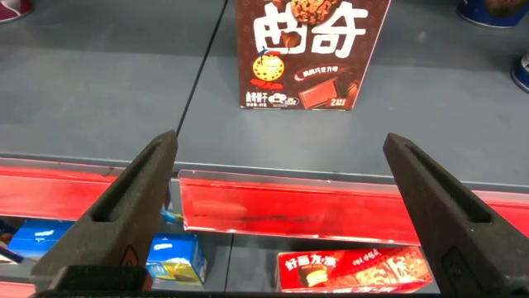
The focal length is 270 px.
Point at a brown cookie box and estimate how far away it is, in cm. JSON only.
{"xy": [309, 50], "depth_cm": 18.4}
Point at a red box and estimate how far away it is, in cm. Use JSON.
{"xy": [356, 269], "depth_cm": 45.5}
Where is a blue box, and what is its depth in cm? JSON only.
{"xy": [177, 257], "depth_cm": 52.1}
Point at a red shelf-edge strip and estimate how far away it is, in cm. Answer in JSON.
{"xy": [331, 211], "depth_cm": 18.8}
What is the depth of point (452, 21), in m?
0.314
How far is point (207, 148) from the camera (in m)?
0.199
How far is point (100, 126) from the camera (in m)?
0.210
